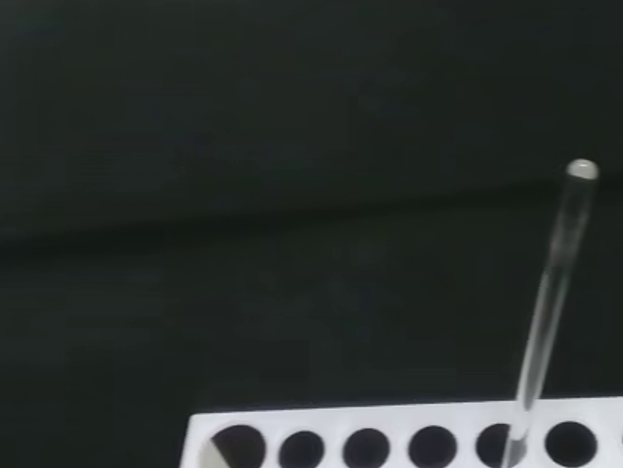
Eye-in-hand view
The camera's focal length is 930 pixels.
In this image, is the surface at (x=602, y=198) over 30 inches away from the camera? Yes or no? no
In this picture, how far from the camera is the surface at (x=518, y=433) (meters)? approximately 0.381 meters
